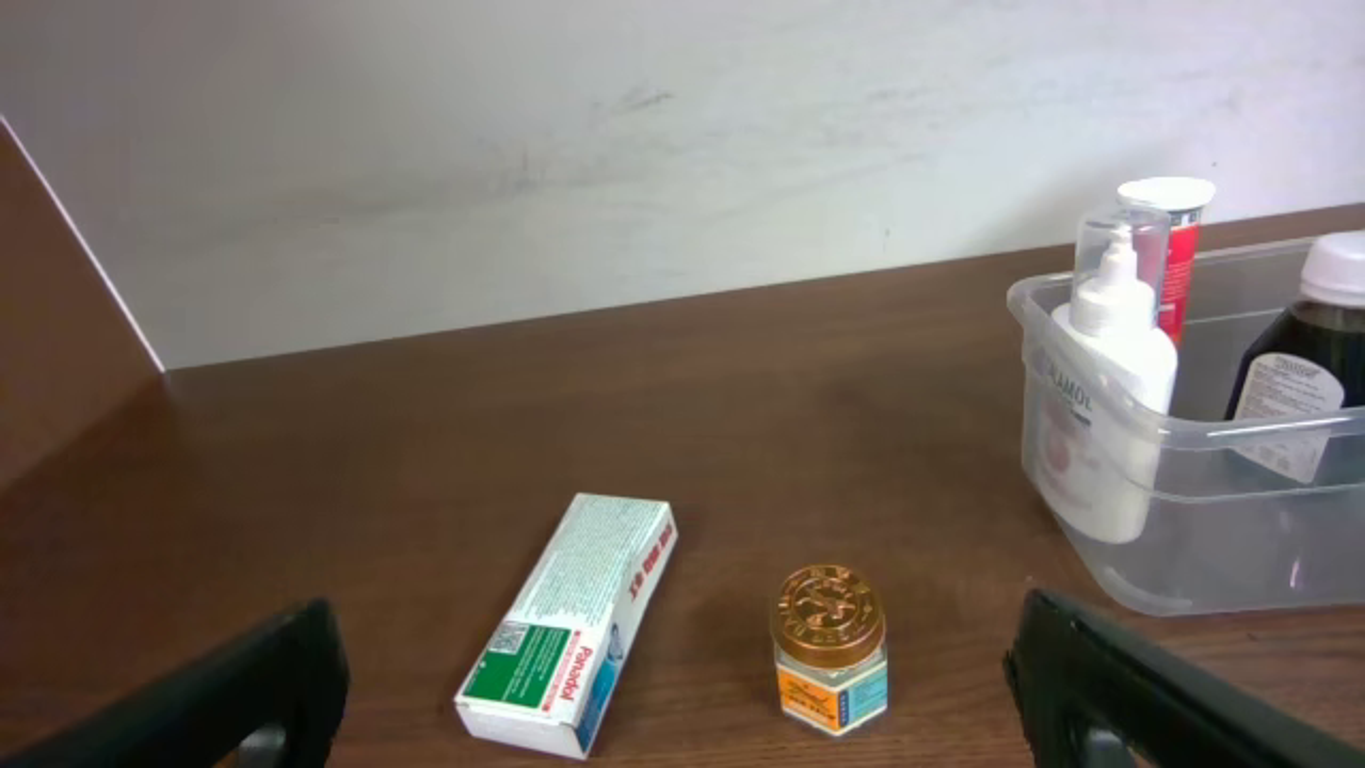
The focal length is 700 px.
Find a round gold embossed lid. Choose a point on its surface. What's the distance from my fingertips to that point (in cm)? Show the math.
Where the fingertips would meet: at (678, 630), depth ≈ 9.5 cm
Round gold embossed lid: at (826, 609), depth ≈ 24.1 cm
Forward = object depth - fingertip depth = 24.1 - 9.5 = 14.6 cm
Right of the fingertips ≈ 5.0 cm
Down from the fingertips ≈ 4.4 cm
Total distance = √(forward² + right² + down²) = √(14.6² + 5.0² + 4.4²) = 16.0 cm
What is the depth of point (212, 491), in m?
0.473
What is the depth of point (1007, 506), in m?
0.339
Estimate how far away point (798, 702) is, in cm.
25.2
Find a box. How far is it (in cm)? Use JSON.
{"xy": [534, 696], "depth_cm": 25.7}
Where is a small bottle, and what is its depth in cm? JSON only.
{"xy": [1302, 374], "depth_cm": 23.9}
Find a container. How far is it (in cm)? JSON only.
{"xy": [1244, 545], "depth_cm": 25.0}
